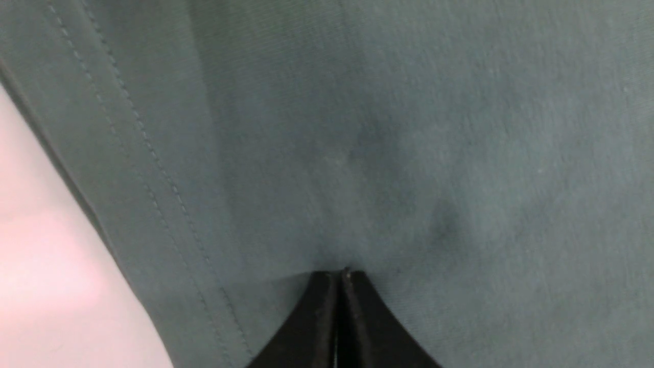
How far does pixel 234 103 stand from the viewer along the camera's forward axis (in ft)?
0.323

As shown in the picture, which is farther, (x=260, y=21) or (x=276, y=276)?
(x=276, y=276)

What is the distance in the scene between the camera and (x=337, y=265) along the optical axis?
0.111 m

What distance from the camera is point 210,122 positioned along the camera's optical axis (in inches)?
3.94

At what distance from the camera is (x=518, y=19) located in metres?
0.091

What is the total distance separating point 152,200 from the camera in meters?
0.106

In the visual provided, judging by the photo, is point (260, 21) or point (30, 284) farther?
point (30, 284)

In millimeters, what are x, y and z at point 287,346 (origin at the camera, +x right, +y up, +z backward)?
(-7, -27, -80)

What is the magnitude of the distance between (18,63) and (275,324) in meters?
0.081

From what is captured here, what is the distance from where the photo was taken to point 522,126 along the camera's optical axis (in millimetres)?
99

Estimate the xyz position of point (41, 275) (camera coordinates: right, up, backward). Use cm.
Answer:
(-7.1, -2.1, -11.4)

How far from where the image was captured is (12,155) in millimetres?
101

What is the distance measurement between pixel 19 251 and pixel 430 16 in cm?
10.9

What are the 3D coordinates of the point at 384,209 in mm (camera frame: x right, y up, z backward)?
(13, -5, -105)

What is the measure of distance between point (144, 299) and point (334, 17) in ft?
0.265

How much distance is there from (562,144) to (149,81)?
89mm

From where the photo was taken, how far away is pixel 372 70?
9.5 cm

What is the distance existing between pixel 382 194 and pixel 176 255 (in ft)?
0.167

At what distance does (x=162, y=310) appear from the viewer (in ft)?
0.381
